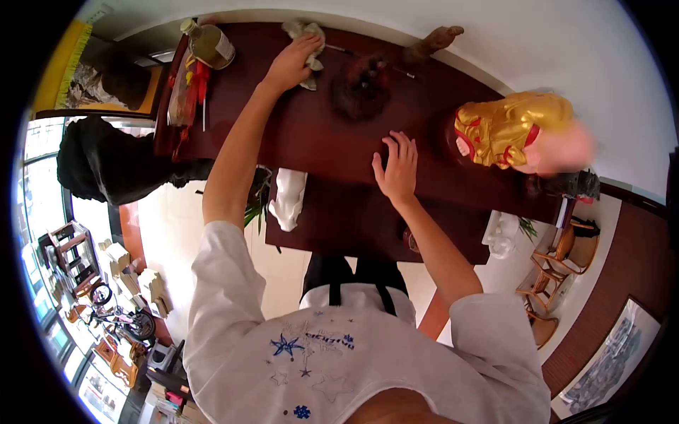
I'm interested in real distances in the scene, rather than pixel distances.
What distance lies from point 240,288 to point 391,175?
386 mm

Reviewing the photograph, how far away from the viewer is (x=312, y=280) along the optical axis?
72.4cm

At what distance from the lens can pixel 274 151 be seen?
584mm

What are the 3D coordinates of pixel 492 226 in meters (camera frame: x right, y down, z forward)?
(0.695, 0.115, 0.915)

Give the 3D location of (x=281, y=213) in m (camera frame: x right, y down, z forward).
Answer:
(-0.199, 0.029, 0.591)

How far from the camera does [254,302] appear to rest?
24.5 centimetres

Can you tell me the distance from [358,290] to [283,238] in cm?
37.1

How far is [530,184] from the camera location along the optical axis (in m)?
0.55

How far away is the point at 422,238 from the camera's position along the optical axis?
1.427ft

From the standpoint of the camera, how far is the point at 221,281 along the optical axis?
20.9 cm

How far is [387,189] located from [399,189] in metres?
0.03

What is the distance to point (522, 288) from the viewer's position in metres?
2.07

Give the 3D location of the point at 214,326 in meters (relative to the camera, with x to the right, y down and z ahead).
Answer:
(-0.145, 0.130, 0.168)

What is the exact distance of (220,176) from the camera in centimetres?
29.8

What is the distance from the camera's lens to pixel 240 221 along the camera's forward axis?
30.5cm
